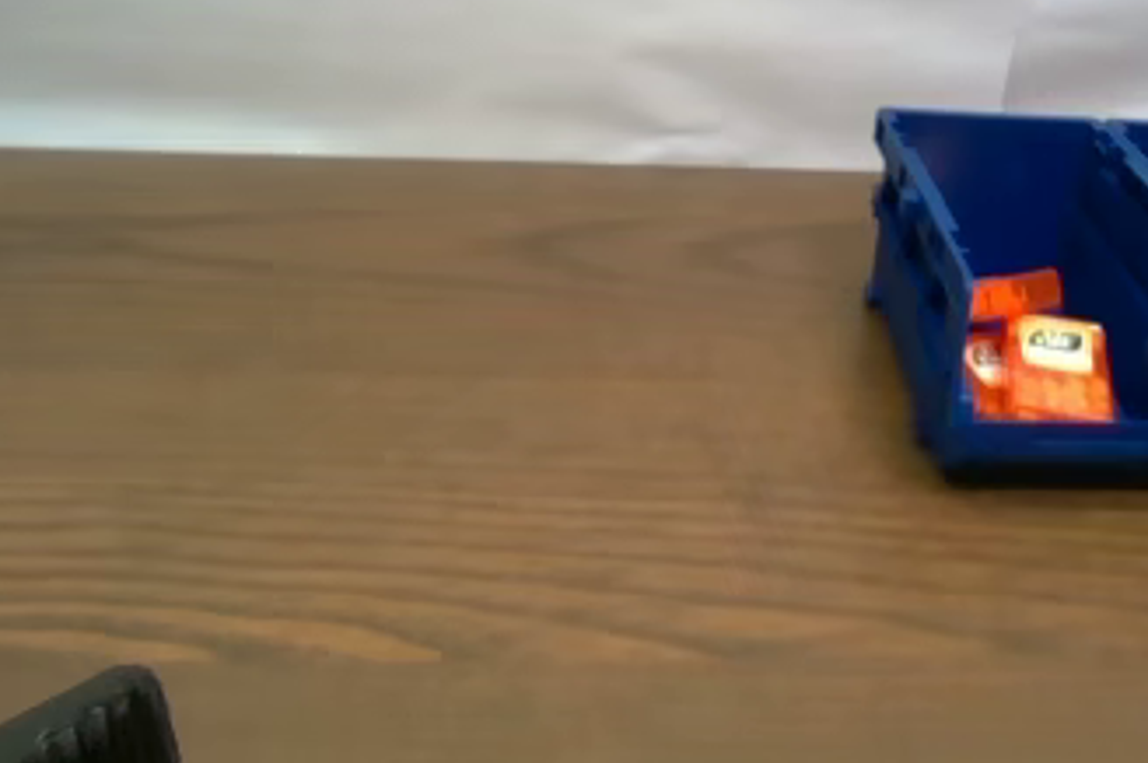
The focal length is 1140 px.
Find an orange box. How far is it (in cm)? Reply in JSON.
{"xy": [1058, 351], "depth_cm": 41.2}
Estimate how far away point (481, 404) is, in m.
0.427
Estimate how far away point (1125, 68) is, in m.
0.601
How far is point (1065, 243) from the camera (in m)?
0.497
